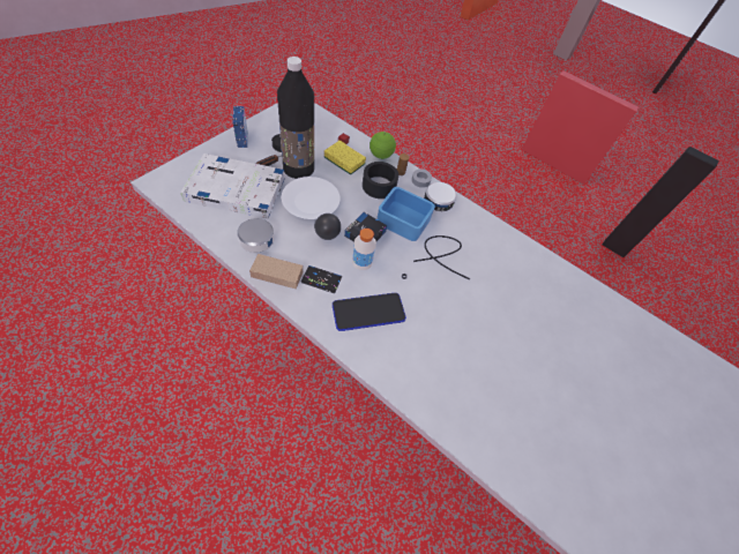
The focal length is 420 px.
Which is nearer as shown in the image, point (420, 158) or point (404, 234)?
point (404, 234)

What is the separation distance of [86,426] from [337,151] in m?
1.332

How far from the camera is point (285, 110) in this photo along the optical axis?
994mm

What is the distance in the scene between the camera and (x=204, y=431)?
1556 millimetres

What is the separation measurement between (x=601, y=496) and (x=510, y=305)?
41.9cm

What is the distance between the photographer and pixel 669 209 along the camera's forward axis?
1.956 m

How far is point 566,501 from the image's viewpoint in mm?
778

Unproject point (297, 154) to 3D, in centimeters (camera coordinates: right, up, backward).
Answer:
(-18.7, 31.9, -109.5)

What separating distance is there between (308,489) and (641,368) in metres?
1.124

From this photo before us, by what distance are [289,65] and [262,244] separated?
0.402m

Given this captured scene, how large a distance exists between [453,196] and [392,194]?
6.76 inches

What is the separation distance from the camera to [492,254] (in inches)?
42.92

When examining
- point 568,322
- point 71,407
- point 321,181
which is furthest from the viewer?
point 71,407

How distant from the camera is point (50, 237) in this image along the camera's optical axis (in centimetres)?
195.0

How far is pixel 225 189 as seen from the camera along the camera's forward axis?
3.517ft

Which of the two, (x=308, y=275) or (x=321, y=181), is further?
(x=321, y=181)

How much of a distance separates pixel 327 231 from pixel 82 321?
133.9 cm

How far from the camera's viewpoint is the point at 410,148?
2579 millimetres

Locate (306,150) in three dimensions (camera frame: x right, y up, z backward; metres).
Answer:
(-0.164, 0.329, -1.096)

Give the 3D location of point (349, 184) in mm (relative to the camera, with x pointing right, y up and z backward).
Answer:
(-56, 259, -1177)

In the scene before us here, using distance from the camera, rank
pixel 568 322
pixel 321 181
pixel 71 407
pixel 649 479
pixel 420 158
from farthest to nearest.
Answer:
pixel 420 158 → pixel 71 407 → pixel 321 181 → pixel 568 322 → pixel 649 479

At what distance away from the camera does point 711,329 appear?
206.1 centimetres
